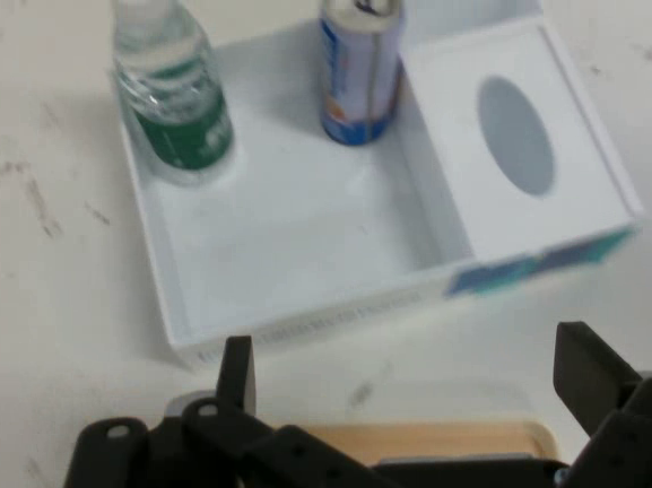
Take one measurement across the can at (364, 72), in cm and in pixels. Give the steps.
Actual size ≈ 5.5 cm
Opposite edges: (322, 72), (401, 72)
Size in pixels = 401 - 322 = 79 px
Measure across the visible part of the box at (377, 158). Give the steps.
Actual size ≈ 29.9 cm
Opposite edges: (138, 210), (595, 111)
Size in pixels = √((595 - 138)² + (210 - 111)²) = 468 px
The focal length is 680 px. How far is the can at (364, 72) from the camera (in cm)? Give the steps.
Distance from the camera = focal length · actual size / size in pixels = 680 · 5.5 / 79 = 47.3 cm
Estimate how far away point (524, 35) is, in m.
0.466
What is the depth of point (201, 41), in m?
0.394
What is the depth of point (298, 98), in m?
0.539
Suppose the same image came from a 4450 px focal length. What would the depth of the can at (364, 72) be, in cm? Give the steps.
Distance from the camera = focal length · actual size / size in pixels = 4450 · 5.5 / 79 = 309.8 cm
